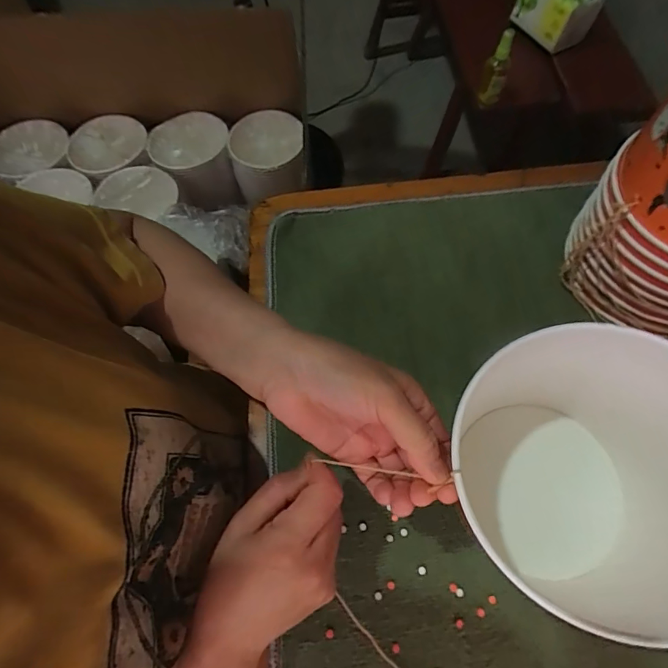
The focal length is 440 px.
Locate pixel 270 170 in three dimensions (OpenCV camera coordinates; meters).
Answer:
(-0.127, -0.325, 0.869)

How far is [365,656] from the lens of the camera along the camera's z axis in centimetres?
31.3

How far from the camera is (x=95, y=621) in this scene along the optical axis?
0.690 feet

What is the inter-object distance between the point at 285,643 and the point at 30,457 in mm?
232

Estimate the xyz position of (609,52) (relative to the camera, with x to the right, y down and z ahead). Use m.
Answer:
(0.507, -0.517, 0.806)

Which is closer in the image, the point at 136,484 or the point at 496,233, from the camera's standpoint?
the point at 136,484

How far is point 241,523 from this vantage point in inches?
10.84

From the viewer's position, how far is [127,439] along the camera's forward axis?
245 mm

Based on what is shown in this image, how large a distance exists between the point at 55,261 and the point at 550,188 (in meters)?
0.486

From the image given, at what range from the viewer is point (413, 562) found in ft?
1.109

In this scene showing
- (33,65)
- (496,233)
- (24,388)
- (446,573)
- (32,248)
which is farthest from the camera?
(33,65)

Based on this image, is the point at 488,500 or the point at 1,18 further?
the point at 1,18

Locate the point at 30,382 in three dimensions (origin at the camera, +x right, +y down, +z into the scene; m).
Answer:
(-0.145, 0.023, 0.209)

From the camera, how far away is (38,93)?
2.895 ft

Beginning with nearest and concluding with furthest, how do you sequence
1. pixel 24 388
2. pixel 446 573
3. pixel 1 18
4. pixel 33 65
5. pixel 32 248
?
pixel 24 388 < pixel 32 248 < pixel 446 573 < pixel 1 18 < pixel 33 65

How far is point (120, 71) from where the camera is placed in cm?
87.2

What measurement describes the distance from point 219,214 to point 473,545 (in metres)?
0.645

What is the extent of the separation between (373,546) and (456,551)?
64 millimetres

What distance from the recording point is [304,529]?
0.844 feet

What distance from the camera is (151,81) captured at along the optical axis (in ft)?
2.986

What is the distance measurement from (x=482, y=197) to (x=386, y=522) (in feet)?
1.176

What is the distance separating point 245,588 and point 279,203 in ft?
1.291

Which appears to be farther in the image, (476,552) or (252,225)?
(252,225)
